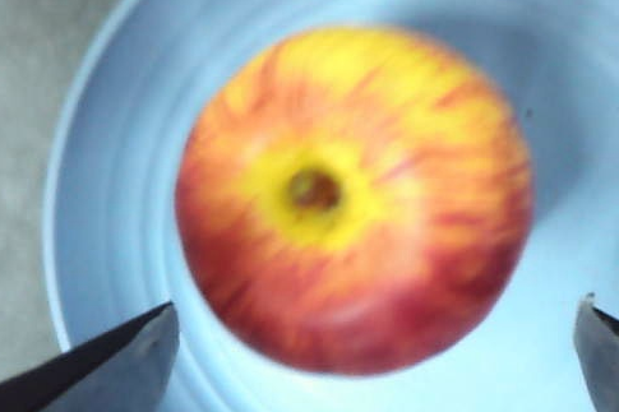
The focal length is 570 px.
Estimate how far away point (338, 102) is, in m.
0.095
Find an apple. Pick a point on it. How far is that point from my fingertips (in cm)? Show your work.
Where the fingertips would meet: at (383, 318), depth ≈ 13.4 cm
Apple: at (355, 184), depth ≈ 9.6 cm
Forward = object depth - fingertip depth = 9.6 - 13.4 = -3.8 cm
Right of the fingertips ≈ -0.5 cm
Down from the fingertips ≈ -3.0 cm
Total distance = √(forward² + right² + down²) = √((-3.8)² + (-0.5)² + (-3.0)²) = 4.9 cm
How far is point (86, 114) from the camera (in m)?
0.143
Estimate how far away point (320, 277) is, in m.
0.098
